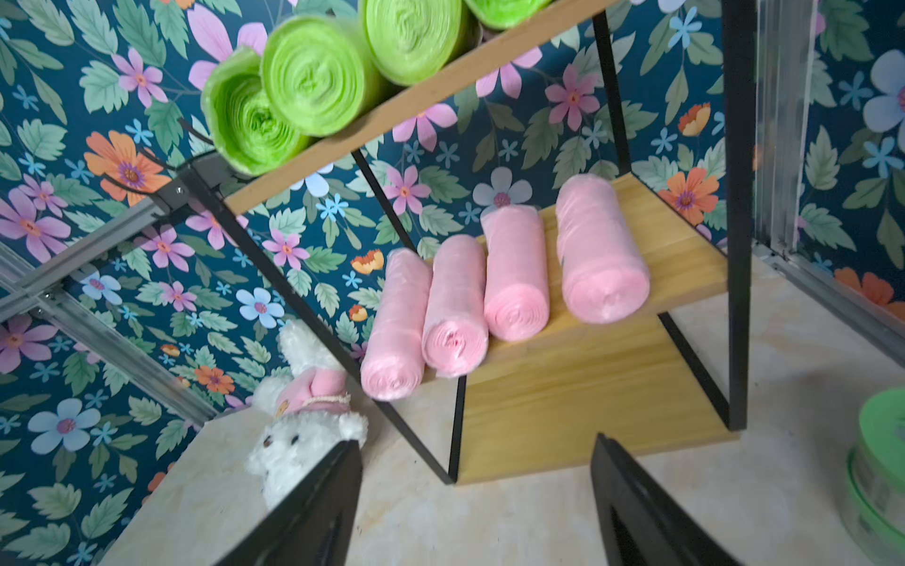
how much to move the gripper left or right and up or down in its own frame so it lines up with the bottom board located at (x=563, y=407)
It's 4.2 inches right and 8.0 inches down.
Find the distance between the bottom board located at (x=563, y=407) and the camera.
Somewhere near 14.5 inches.
